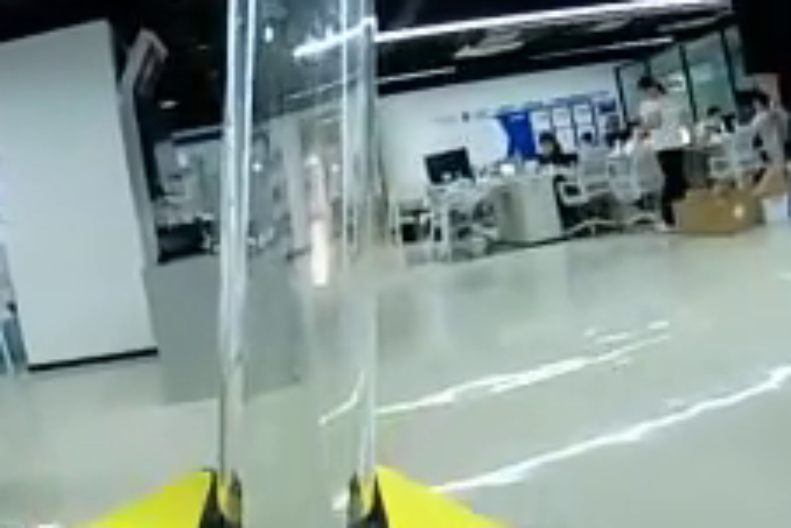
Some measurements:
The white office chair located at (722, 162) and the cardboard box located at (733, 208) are 0.396 metres apart.
